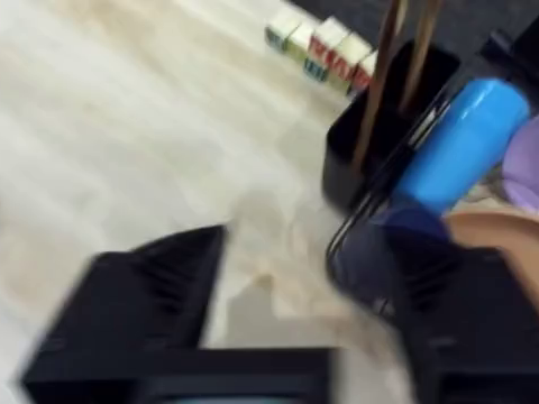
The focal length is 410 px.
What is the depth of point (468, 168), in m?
0.39
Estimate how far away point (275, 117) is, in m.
0.47
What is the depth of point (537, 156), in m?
0.42
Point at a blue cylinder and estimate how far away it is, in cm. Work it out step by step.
Position in the image: (464, 147)
Endpoints: (433, 128), (491, 168)
Apparent size = sqrt((491 - 433)^2 + (168 - 128)^2) = 70 px
Physical size: about 6.7 cm
Depth = focal length * physical size / apparent size = 410 * 6.7 / 70 = 39.2 cm
